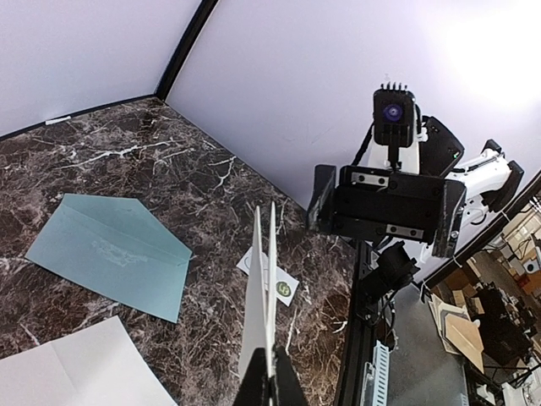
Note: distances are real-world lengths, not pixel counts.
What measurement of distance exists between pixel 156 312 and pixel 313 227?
0.822ft

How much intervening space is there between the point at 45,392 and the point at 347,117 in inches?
30.57

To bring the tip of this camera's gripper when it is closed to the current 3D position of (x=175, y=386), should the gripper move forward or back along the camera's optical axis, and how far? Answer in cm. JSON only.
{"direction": "forward", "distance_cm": 19.2}

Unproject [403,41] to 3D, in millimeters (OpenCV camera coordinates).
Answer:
(335, -389, 562)

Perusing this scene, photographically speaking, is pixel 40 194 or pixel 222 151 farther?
pixel 222 151

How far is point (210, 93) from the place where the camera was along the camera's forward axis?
0.783 metres

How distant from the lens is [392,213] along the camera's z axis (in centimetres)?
25.6

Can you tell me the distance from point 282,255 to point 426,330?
0.489 m

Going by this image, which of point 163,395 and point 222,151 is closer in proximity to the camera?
point 163,395

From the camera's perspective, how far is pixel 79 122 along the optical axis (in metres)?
0.500

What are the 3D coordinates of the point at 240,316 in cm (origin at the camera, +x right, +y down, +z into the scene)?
(-3.4, 16.7, 41.0)

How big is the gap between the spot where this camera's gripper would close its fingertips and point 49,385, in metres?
0.282

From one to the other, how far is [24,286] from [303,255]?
516 millimetres

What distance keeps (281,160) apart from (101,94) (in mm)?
503

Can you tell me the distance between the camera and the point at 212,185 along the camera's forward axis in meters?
0.607

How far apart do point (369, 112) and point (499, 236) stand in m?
0.535

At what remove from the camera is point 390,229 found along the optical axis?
0.261 meters

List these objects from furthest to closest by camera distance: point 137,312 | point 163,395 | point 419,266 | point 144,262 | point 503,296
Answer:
point 503,296 → point 419,266 → point 144,262 → point 137,312 → point 163,395

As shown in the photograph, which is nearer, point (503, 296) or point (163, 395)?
point (163, 395)

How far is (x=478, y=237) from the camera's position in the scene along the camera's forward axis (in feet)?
2.230

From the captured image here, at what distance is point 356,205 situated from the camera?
27.3cm

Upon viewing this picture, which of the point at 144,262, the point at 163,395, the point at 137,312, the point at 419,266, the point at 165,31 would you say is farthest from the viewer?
the point at 165,31

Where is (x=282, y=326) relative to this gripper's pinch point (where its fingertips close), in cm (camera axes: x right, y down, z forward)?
(2.9, 14.4, 35.1)

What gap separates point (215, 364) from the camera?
1.098 ft

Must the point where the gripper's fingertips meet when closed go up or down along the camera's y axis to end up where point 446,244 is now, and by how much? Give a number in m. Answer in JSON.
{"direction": "up", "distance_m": 0.027}

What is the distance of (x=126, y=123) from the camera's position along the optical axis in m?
0.586

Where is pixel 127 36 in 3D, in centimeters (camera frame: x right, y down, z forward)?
(-30.2, -37.1, 52.2)
